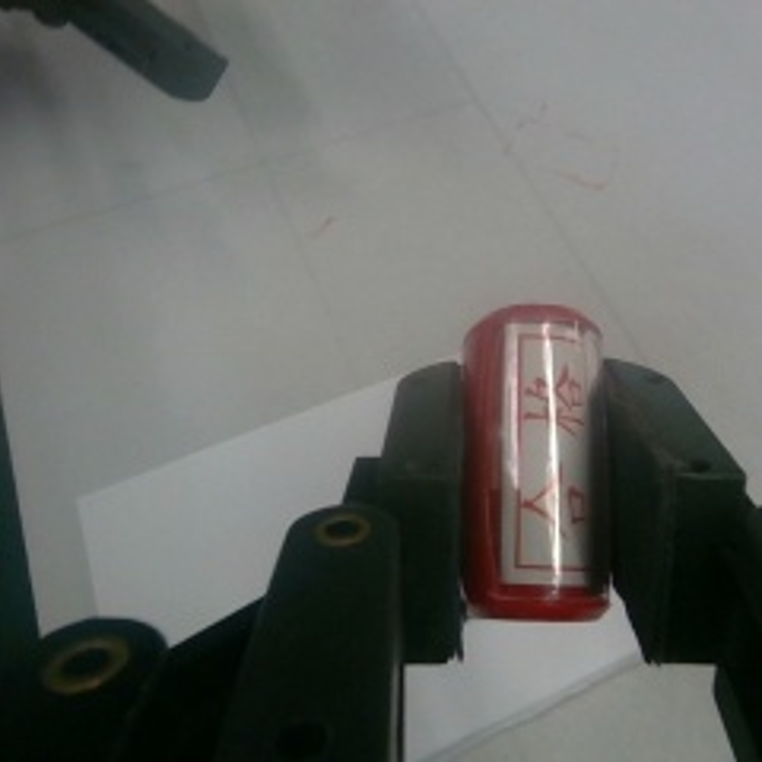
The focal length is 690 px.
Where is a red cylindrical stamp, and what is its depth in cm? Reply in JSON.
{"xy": [538, 563], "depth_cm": 8.6}
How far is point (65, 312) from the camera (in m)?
0.24
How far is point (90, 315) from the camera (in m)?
0.24
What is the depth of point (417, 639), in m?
0.08
